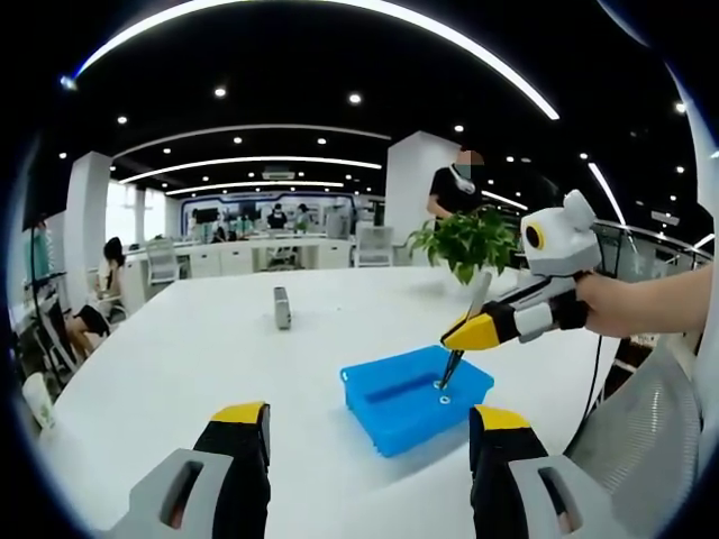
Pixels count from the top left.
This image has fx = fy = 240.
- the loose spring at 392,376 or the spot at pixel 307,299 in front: No loose spring in this image
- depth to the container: 28.3 cm
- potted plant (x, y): 472,241
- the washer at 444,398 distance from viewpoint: 30.0 cm
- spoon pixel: Spoon not found
